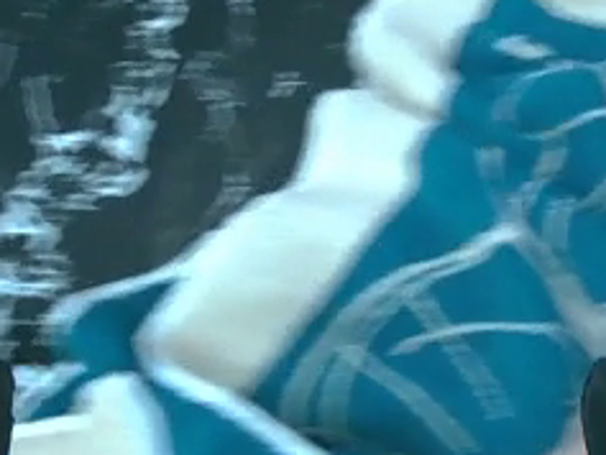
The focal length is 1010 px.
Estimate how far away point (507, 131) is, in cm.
43.5
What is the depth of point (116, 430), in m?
0.383
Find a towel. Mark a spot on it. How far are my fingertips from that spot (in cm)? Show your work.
Where the fingertips would meet: pixel (295, 384), depth ≈ 14.9 cm
Towel: pixel (264, 446), depth ≈ 34.3 cm
Forward = object depth - fingertip depth = 34.3 - 14.9 = 19.4 cm
Right of the fingertips ≈ -1.3 cm
Down from the fingertips ≈ 4.6 cm
Distance = sqrt(forward^2 + right^2 + down^2) = sqrt(19.4^2 + (-1.3)^2 + 4.6^2) = 20.0 cm
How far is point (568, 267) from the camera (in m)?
0.398
